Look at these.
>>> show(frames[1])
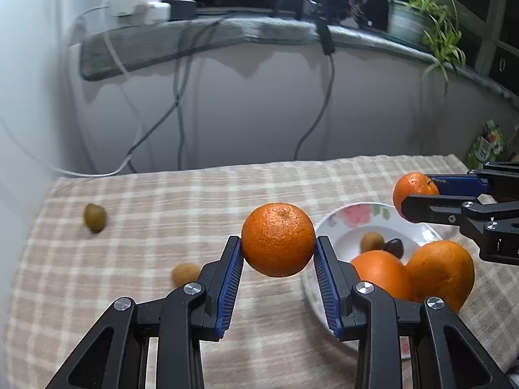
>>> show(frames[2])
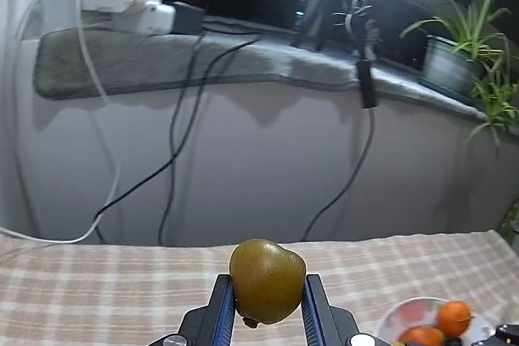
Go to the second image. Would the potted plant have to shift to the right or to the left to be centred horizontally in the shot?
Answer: Left.
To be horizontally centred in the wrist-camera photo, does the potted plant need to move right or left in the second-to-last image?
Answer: Left.
